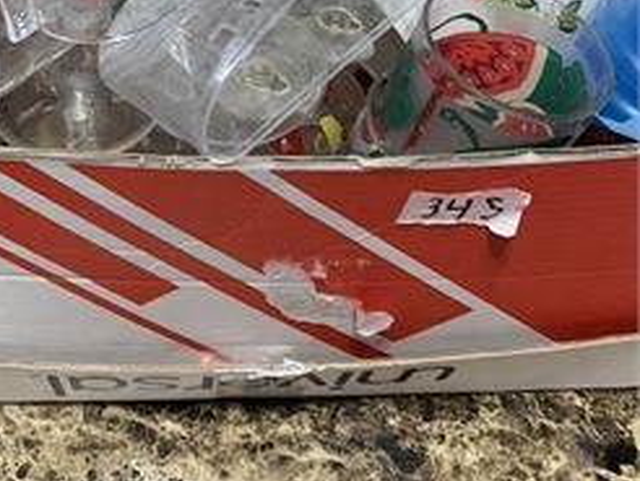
Measured from the camera, the clear glass mug at (487,76) is 64 centimetres away.
Pixel (487,383) appears at a camera distance of 66 centimetres.
The camera's distance to pixel (552,334) comes out to 65 centimetres.
A straight line from pixel (591,214) to the clear glass mug at (487,76) would be 8 centimetres long.
Relative to the camera, pixel (591,214) sits at a depth of 58 centimetres.
Pixel (334,136) is at a depth of 65 centimetres.
Straight-line distance, pixel (487,383) to pixel (334,136): 12 centimetres.
